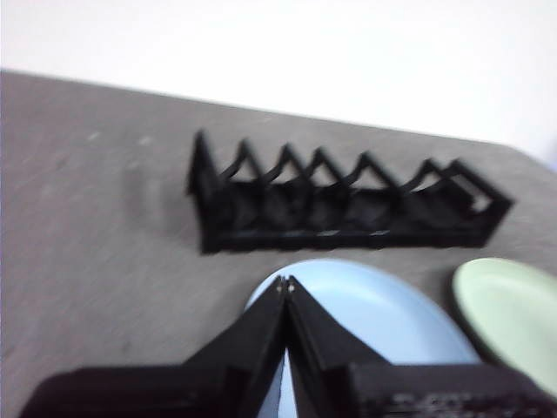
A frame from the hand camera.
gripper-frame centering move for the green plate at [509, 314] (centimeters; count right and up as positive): [24.7, -19.0]
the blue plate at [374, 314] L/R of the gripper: right
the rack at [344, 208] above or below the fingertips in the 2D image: above
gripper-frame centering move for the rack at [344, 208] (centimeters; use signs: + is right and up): [6.6, -8.0]
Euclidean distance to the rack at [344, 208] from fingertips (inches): 12.3
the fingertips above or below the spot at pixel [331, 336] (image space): above
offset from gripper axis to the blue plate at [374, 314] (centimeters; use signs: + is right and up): [8.6, -15.6]
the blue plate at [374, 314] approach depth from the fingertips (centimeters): 20.6
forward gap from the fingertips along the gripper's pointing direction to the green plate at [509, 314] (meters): 0.254
